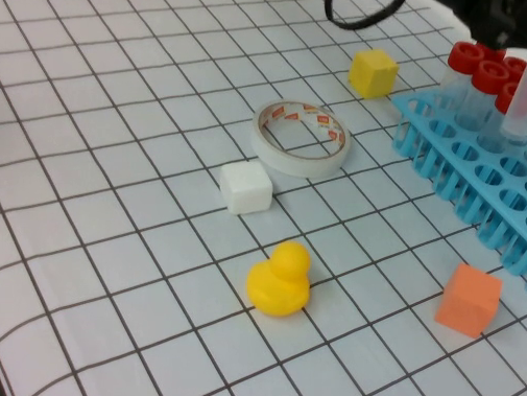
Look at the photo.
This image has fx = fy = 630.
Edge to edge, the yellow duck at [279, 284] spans 44 mm.
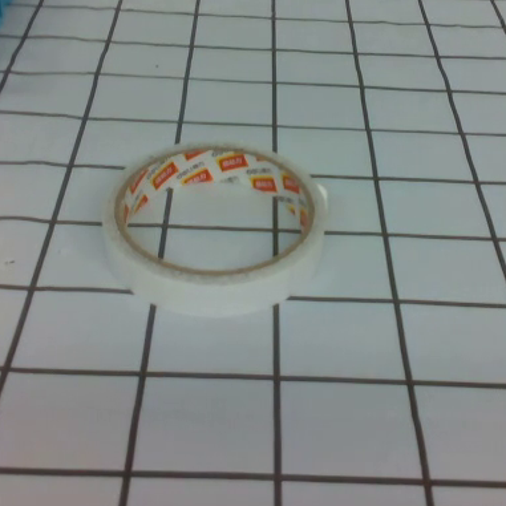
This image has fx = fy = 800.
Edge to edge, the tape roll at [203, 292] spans 92 mm.
